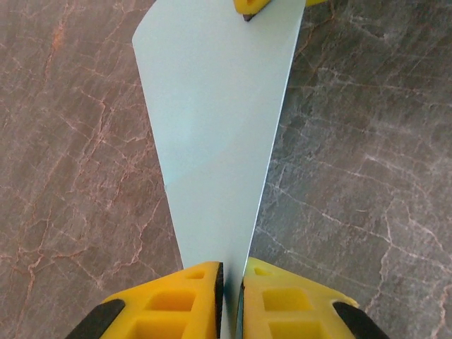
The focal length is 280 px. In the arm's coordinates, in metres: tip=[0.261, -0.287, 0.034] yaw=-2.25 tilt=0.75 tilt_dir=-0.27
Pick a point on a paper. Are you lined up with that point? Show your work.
Paper: pixel (214, 68)
Spot straight below the gripper: (226, 273)
Error right in the image ≈ -0.011 m
Error up in the image ≈ 0.090 m
Image right, in the arm's axes = (cos(yaw), sin(yaw)) = (cos(-2.25), sin(-2.25)) = (-0.628, -0.778)
Image up, in the arm's axes = (-sin(yaw), cos(yaw)) = (0.778, -0.628)
Move = error right × image right + error up × image up = -0.011 × (-0.628, -0.778) + 0.090 × (0.778, -0.628) = (0.077, -0.048) m
Target = tip + move = (0.261, -0.287) + (0.077, -0.048) = (0.338, -0.335) m
Length of the move = √(0.077² + (-0.048)²) = 0.091 m
Lined up (within 0.02 m)? 0.091 ≥ 0.02, so no
